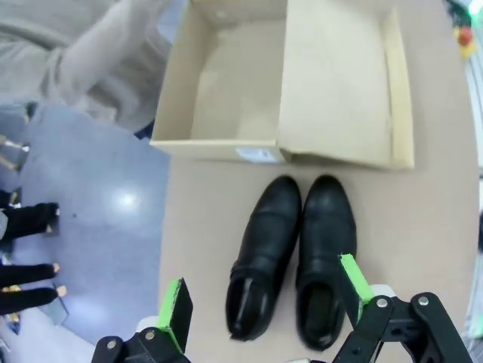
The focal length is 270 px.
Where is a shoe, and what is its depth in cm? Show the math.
Location: (270, 234)
Edges: (236, 339), (289, 177)
Span in the image = √((289 - 236)² + (339 - 177)²) = 170 px
True span ≈ 26.7 cm
Depth = focal length · true span / span in the image = 270 · 26.7 / 170 = 42.4 cm
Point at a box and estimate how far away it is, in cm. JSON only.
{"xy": [272, 81], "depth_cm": 49.8}
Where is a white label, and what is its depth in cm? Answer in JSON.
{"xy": [252, 154], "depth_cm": 41.9}
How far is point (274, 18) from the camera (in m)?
0.51
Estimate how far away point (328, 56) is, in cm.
39.2
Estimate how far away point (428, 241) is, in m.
0.38
